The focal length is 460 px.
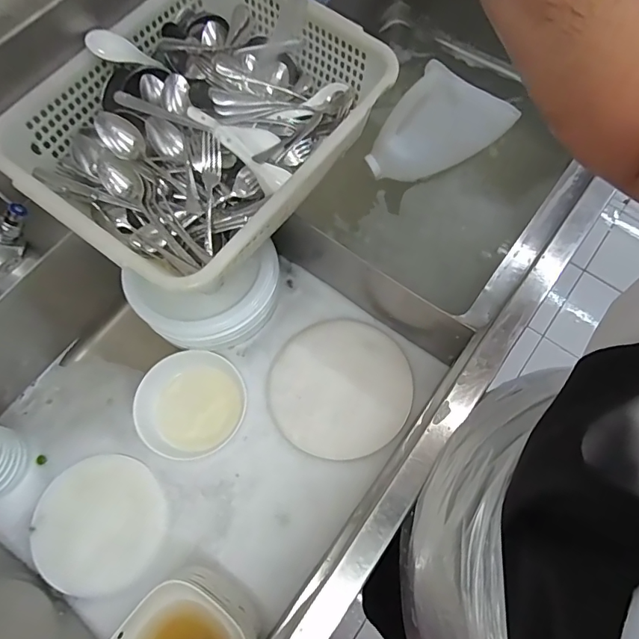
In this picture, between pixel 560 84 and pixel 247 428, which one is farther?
pixel 247 428

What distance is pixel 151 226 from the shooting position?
62.8cm

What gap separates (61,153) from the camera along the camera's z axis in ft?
2.15

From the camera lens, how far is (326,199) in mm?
844

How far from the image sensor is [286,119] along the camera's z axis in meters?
0.67

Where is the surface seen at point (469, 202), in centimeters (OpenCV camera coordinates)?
(28.0, -21.6, 84.9)

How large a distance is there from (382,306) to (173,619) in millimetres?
531

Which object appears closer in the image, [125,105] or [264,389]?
[125,105]

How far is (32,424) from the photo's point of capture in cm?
75.5

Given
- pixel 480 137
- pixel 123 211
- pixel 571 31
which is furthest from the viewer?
pixel 480 137

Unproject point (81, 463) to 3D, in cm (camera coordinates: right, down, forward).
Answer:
(-35.9, 22.1, 72.4)

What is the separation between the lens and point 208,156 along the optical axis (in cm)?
62.8

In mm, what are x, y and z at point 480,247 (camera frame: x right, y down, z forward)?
(292, -127, 818)

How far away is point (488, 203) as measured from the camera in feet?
2.80

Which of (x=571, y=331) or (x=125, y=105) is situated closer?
(x=571, y=331)

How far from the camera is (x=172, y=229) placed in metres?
0.62

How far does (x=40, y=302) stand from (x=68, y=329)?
5.6 centimetres

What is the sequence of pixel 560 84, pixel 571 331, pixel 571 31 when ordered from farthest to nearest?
pixel 571 331 > pixel 560 84 > pixel 571 31

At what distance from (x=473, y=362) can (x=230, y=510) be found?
16.48 inches

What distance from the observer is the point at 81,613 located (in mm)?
645

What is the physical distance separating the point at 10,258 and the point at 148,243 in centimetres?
18.6

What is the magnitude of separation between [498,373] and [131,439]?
22.02 inches

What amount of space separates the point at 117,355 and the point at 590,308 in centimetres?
70.0
